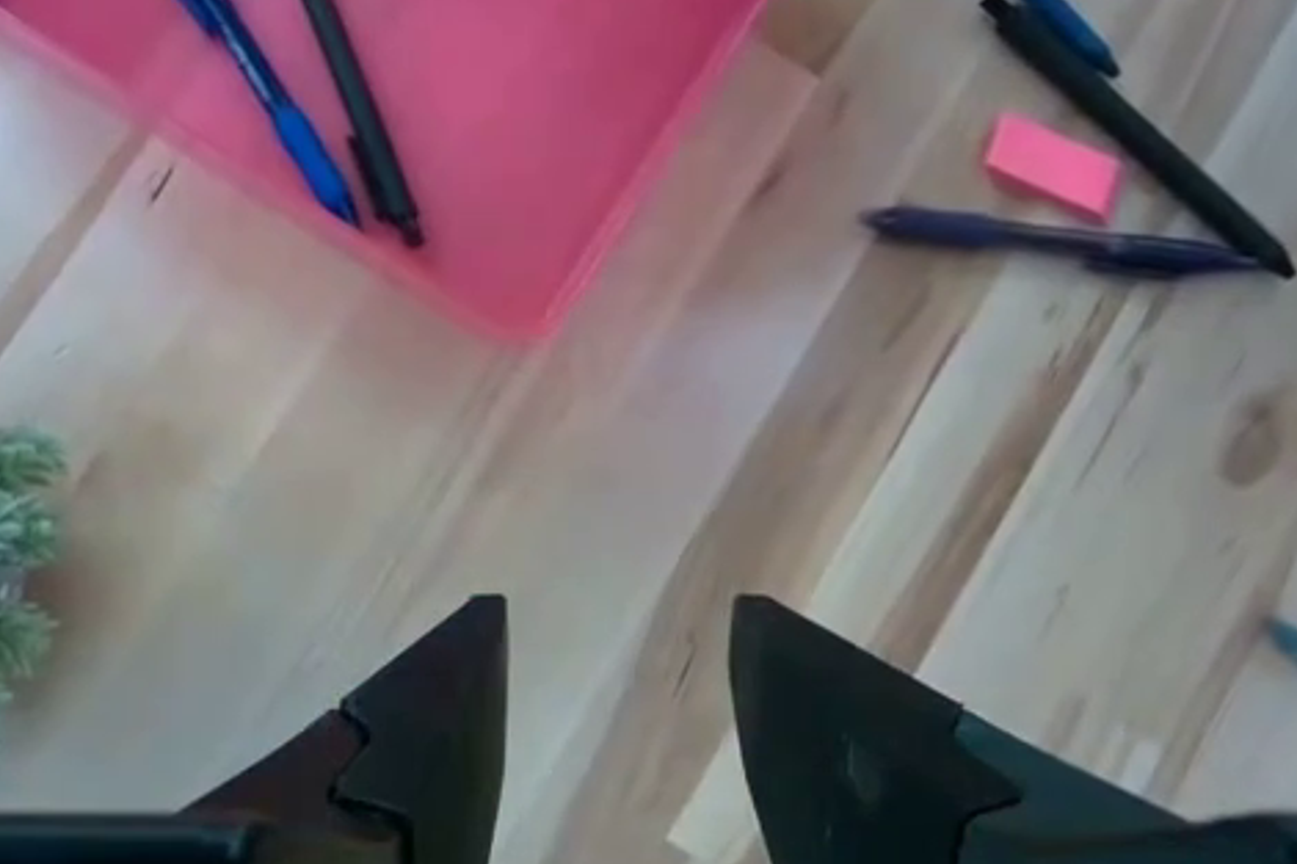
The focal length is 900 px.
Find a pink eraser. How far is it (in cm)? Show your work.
Position in the image: (1055, 169)
Edge pixels: (987, 138), (1116, 195)
Size in pixels = √((1116 - 987)² + (195 - 138)²) = 141 px
Physical size ≈ 4.9 cm
Depth = focal length · physical size / size in pixels = 900 · 4.9 / 141 = 31.3 cm
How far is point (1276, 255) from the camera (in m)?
0.313
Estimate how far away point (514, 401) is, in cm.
29.9
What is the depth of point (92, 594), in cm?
28.7
